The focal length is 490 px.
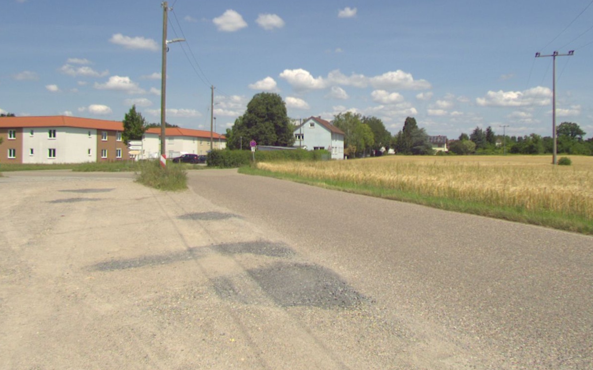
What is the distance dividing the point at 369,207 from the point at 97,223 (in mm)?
6208

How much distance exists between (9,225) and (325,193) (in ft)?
30.9

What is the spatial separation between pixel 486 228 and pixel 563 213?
1.81 metres

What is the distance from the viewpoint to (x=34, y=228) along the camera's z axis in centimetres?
993

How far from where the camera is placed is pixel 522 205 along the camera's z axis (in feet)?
38.7

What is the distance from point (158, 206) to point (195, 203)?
42.2 inches

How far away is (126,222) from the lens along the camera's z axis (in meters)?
10.5

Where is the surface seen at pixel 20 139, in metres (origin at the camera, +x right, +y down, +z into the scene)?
(-41.54, -6.59, 72.81)

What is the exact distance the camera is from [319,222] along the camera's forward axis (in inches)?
383

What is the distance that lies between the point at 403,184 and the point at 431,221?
7.00 metres

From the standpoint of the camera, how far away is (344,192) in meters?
17.2

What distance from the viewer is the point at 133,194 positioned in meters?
17.6

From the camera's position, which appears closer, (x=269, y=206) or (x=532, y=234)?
(x=532, y=234)

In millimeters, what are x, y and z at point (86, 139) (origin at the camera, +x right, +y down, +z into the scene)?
(-32648, -6821, 75403)

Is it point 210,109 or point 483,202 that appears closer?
point 483,202

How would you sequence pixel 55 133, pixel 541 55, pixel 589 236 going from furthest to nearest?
pixel 55 133, pixel 541 55, pixel 589 236

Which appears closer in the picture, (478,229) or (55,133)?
(478,229)

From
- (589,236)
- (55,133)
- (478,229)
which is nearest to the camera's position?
(589,236)

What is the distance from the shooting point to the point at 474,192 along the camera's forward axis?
13.4 meters

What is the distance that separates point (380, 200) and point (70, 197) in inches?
419

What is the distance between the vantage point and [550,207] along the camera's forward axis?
1099 centimetres

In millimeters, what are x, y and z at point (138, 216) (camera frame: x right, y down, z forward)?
(-3744, 705, 11669)

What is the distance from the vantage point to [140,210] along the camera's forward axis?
1320cm
